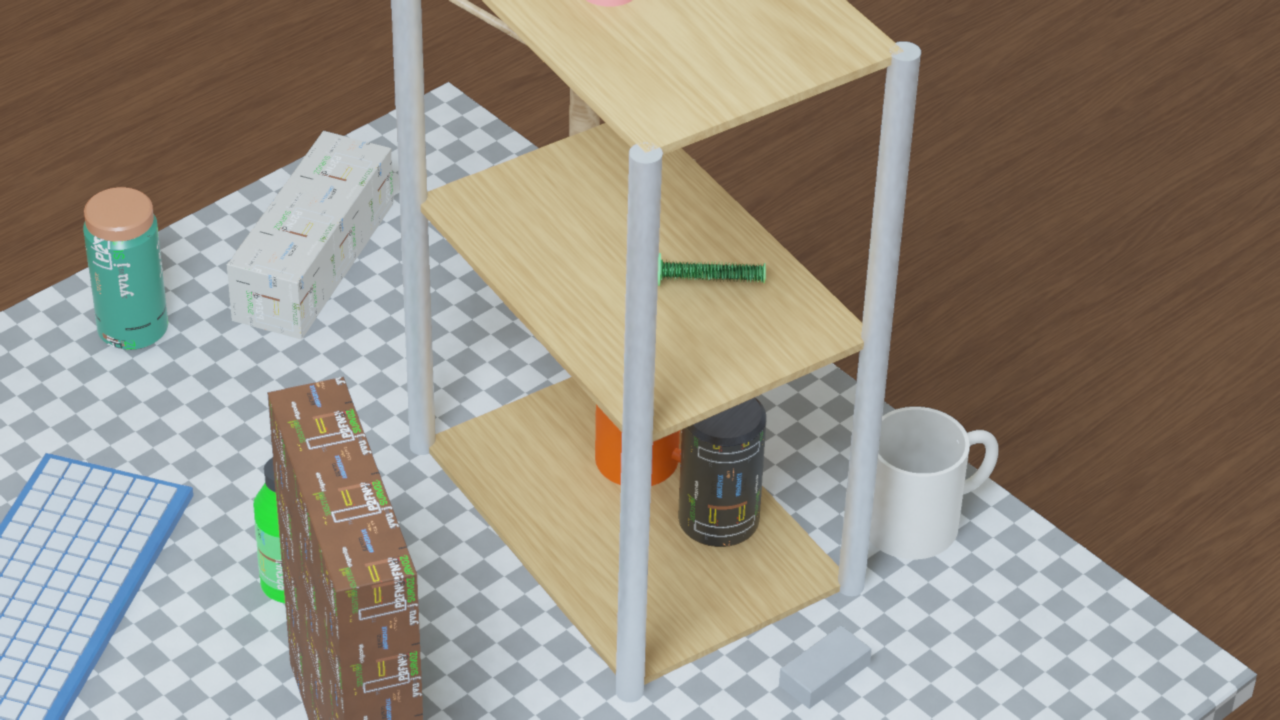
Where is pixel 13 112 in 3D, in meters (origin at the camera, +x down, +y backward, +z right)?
(-0.313, -3.845, -0.793)

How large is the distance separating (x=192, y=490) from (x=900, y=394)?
1226 mm

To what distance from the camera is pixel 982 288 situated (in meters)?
3.638

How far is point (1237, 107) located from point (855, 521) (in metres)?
1.725

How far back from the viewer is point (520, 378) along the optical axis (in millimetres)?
2590

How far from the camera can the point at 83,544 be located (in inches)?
94.98

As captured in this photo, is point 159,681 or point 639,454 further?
point 159,681

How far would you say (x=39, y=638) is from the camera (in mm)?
2343

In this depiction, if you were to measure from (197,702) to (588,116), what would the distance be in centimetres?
61.7

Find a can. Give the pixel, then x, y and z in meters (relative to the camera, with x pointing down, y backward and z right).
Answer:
(723, 475), at (0.090, -2.379, 0.065)

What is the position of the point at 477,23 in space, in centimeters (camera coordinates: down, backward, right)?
(-44.4, -400.5, -21.4)

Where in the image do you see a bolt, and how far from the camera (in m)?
(711, 271), 2.264 m

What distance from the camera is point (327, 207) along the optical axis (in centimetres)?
264.8

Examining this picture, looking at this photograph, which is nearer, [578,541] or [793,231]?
[578,541]

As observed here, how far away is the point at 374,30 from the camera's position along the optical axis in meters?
3.988

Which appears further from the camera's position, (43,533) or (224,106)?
(224,106)

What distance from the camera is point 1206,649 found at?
2.380m

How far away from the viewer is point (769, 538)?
2.447 meters

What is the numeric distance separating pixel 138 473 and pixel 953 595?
67.3 cm
